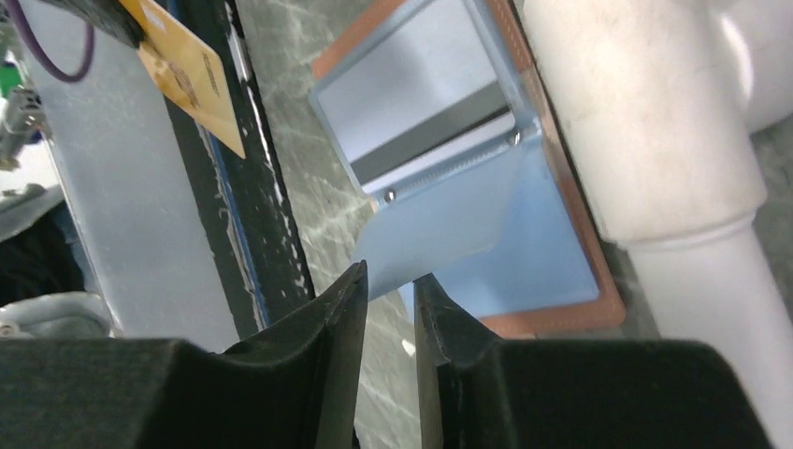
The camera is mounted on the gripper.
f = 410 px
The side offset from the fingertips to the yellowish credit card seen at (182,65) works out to 74 millimetres left.
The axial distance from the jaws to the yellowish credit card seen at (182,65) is 54 millimetres.
